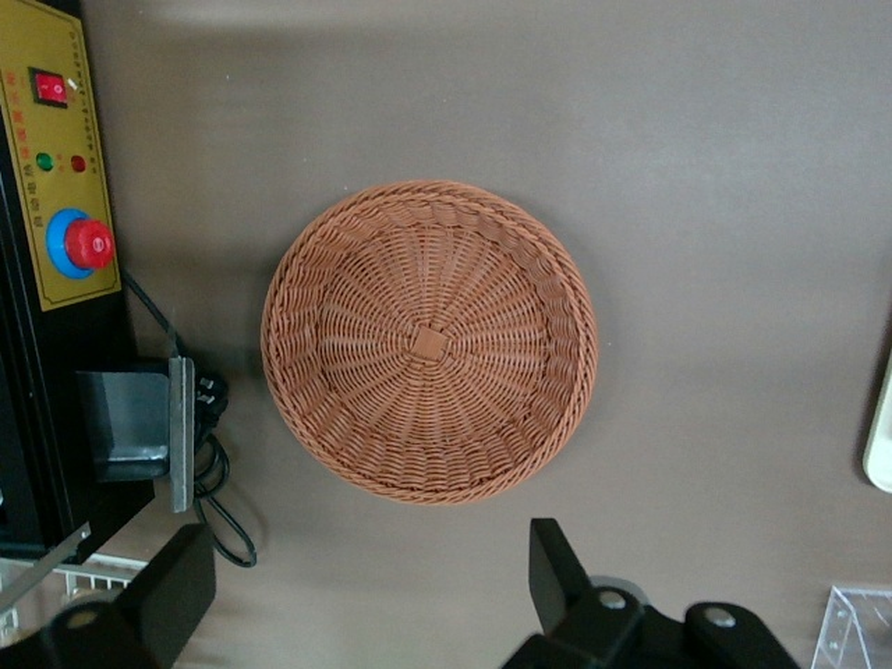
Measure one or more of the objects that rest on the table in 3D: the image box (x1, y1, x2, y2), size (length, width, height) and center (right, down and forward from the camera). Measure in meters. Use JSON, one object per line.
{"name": "round wicker basket", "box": [262, 181, 598, 505], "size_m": [0.281, 0.279, 0.058], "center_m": [-0.016, 0.011, 0.491]}

